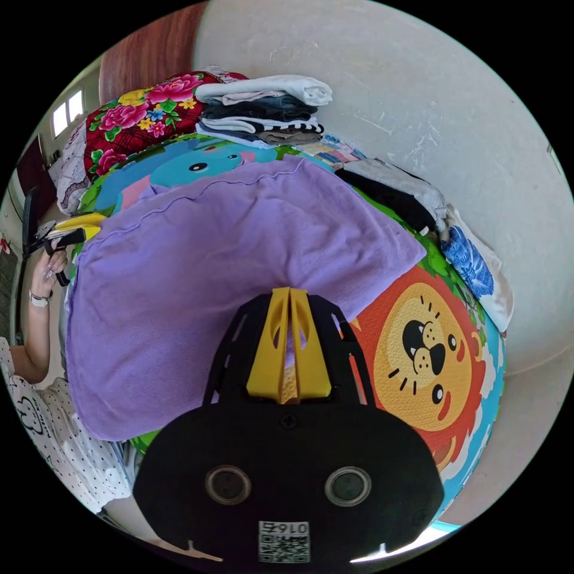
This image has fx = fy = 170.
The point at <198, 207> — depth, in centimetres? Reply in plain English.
The point at <198, 207> sits about 21.3 cm away.
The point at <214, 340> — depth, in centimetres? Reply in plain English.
The point at <214, 340> sits about 14.7 cm away.
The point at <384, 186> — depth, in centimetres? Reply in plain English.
The point at <384, 186> sits about 31.1 cm away.
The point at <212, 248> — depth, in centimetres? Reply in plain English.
The point at <212, 248> sits about 19.1 cm away.
